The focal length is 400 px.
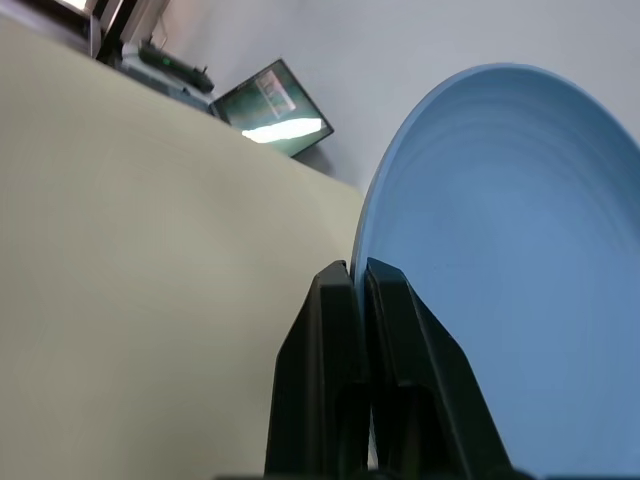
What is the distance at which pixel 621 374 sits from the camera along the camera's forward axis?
0.152 m

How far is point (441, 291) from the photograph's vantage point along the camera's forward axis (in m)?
0.131

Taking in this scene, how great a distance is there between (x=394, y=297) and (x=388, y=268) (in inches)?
0.44

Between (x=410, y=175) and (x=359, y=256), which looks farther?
(x=410, y=175)

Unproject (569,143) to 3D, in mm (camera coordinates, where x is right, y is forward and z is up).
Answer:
(107, 165, 41)

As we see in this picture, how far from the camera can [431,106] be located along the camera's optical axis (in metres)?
0.126

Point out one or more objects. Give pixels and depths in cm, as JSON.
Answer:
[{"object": "dark screen", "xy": [265, 109], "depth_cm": 90.3}]

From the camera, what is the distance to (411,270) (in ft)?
0.413

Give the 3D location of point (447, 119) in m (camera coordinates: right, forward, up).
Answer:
(0.046, 0.136, 0.042)

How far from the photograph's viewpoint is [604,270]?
0.167m

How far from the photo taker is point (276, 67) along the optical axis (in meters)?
0.955

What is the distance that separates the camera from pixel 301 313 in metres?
0.078

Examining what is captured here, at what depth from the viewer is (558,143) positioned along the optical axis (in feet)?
0.538

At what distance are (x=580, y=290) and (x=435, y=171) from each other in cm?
8.4

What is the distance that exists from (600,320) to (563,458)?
5.7cm

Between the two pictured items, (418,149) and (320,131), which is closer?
(418,149)

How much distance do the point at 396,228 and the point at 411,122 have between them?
0.032 meters

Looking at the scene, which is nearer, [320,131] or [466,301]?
[466,301]
